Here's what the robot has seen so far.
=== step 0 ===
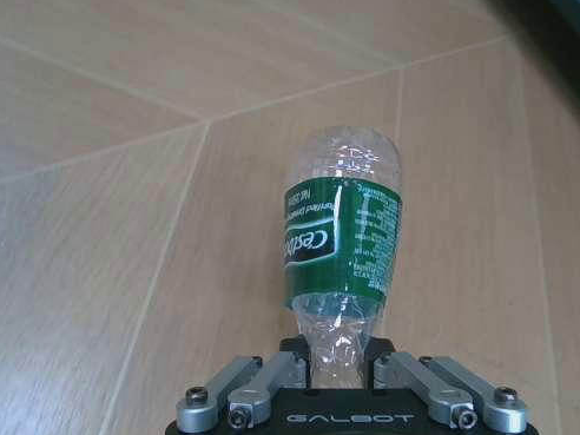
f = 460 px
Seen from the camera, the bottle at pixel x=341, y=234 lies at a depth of 18.5 cm.
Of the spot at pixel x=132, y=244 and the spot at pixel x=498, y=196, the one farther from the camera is the spot at pixel x=498, y=196.
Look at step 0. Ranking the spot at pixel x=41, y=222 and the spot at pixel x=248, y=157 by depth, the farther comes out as the spot at pixel x=248, y=157.
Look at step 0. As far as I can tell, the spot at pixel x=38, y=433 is 19.3 cm from the camera.
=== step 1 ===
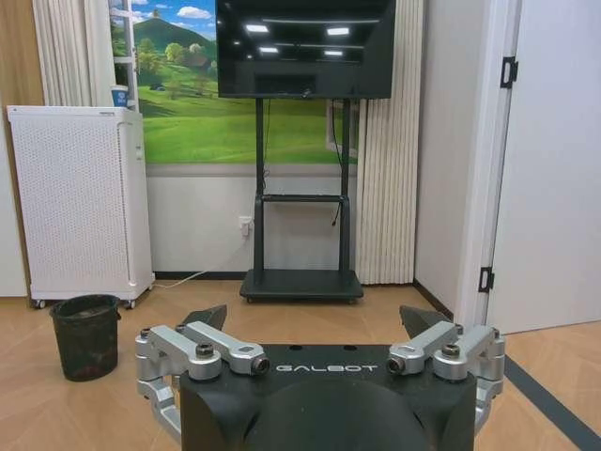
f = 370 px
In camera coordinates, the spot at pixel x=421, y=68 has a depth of 212.5 cm.
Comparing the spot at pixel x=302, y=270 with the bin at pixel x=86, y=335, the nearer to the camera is the bin at pixel x=86, y=335.
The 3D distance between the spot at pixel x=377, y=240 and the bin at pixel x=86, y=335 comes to 163.2 cm.
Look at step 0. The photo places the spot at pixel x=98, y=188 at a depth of 25.3 cm.
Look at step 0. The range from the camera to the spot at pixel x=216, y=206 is 27.3 cm.
